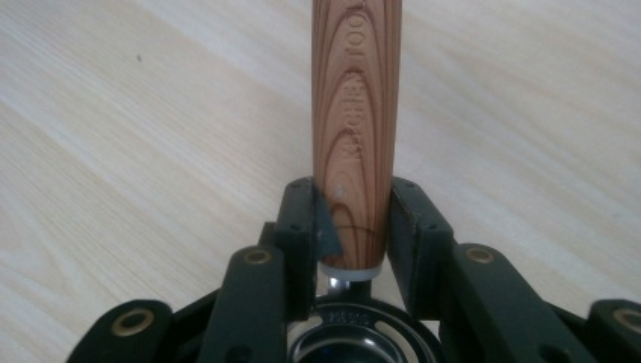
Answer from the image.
How far from the camera would you say the point at (91, 40) is (cm)? Answer in JSON. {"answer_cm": 17.9}
How far from the camera would you say the point at (581, 93) is (cm)? Answer in JSON. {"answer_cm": 15.9}
How far from the camera would you say the point at (204, 136) is (cm)? Answer in JSON. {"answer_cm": 16.6}
How far from the camera would you say the handle @ (356, 114) is (cm)? Answer in JSON. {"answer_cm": 8.5}
How far from the camera would you say the point at (526, 86) is (cm)? Answer in JSON. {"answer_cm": 16.1}
How far from the camera would you say the point at (247, 158) is (cm)? Answer in JSON. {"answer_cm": 16.3}
What's the spatial distance between the point at (91, 40) and the handle @ (356, 114) (cm)? Answer in JSON. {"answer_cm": 17.5}
